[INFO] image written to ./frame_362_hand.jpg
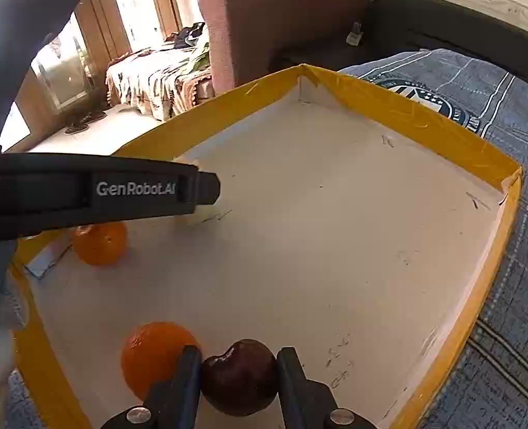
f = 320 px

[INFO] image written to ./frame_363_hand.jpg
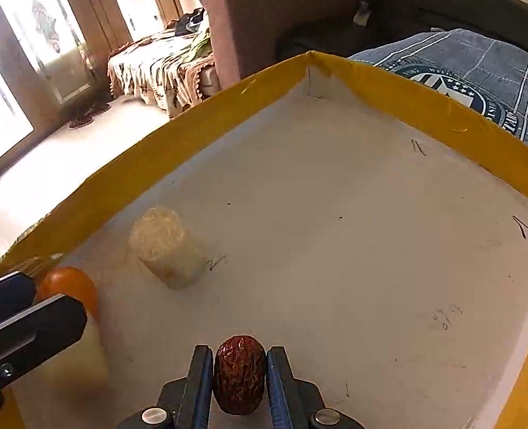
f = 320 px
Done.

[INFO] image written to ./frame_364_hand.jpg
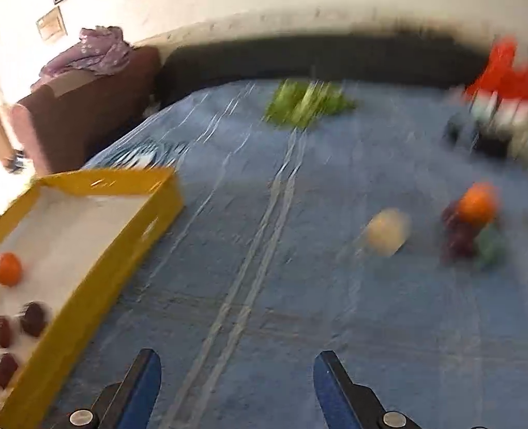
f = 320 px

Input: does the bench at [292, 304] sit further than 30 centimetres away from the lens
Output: no
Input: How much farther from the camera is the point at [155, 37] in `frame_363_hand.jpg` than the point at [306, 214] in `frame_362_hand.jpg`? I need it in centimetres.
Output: 192.2 centimetres
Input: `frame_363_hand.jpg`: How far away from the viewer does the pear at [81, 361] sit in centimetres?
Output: approximately 11.4 centimetres
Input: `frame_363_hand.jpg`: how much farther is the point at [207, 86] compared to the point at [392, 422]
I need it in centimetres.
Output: approximately 132.3 centimetres
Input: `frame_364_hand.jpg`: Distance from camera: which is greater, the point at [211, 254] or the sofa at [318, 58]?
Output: the sofa at [318, 58]
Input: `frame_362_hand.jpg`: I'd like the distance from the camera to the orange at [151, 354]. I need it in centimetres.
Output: approximately 11.1 centimetres
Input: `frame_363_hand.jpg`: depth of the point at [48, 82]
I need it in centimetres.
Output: approximately 216.9 centimetres
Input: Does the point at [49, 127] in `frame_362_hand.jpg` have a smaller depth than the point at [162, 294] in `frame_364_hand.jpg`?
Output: no
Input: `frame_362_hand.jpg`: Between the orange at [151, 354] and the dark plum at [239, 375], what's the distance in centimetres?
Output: approximately 4.1 centimetres
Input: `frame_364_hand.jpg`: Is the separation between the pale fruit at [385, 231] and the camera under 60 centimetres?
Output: yes
